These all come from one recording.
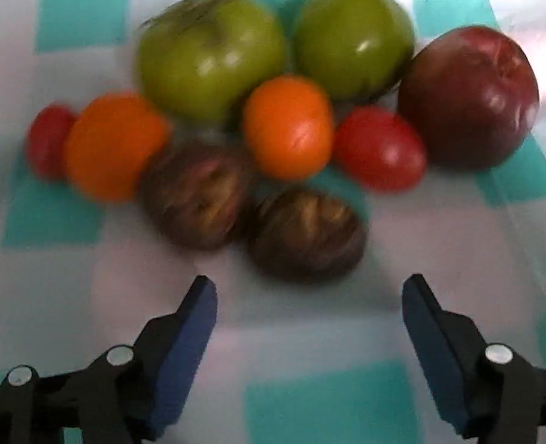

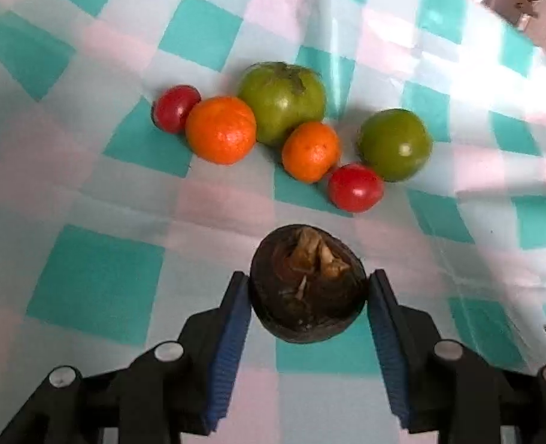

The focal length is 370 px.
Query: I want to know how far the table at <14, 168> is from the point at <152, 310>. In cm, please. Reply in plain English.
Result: 11.4 cm or so.
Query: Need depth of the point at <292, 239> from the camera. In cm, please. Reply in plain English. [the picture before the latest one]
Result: 11.9 cm, roughly.
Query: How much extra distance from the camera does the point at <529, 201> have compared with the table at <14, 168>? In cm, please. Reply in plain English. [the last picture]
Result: Roughly 11.7 cm farther from the camera.
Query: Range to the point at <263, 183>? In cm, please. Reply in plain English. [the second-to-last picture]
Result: About 14.0 cm from the camera.
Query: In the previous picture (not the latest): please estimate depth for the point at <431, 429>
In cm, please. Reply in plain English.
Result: 10.4 cm, roughly.
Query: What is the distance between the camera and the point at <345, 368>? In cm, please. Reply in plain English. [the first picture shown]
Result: 11.7 cm or so.
